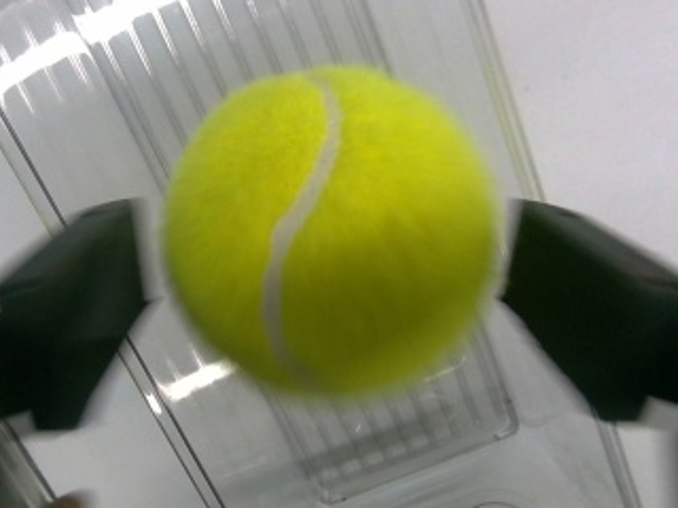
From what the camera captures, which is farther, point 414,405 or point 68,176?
point 414,405

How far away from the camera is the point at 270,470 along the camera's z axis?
7.48 inches

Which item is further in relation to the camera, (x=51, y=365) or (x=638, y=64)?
(x=638, y=64)

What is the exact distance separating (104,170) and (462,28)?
135 millimetres

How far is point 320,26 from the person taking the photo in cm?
15.5

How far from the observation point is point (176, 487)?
7.38 inches

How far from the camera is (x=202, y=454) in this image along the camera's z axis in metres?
0.18

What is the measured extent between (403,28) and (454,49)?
0.02 metres

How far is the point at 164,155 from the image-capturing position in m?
0.16

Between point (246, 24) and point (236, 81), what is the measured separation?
0.74 inches

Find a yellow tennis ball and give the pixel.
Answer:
(333, 227)

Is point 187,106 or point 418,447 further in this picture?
point 418,447

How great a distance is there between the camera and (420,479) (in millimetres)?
199

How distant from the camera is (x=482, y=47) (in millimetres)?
163

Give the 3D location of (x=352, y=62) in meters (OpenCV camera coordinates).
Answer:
(0.004, -0.066, 0.159)

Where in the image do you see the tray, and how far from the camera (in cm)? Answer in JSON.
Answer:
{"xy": [407, 422], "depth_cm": 19.2}

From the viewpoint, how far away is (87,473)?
18.2 cm

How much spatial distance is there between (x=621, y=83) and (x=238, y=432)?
196 mm

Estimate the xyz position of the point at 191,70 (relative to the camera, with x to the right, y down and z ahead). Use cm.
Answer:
(-5.1, -6.3, 15.3)
